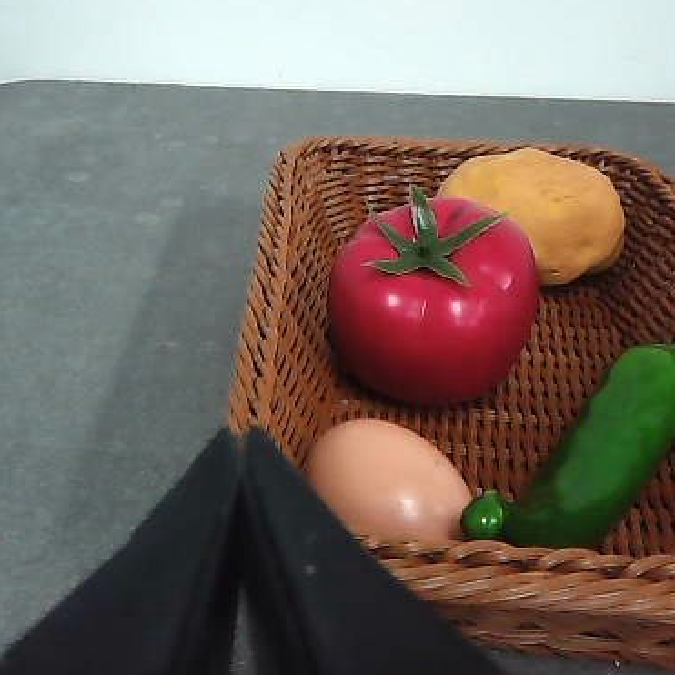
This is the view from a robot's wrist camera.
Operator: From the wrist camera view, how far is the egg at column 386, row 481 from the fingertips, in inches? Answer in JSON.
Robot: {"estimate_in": 5.3}
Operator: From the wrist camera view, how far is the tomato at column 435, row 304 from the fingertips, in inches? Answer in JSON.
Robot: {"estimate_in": 7.5}
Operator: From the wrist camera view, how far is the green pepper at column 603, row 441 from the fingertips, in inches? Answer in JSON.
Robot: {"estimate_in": 7.6}
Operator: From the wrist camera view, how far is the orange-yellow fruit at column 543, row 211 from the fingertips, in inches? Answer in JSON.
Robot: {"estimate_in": 11.5}
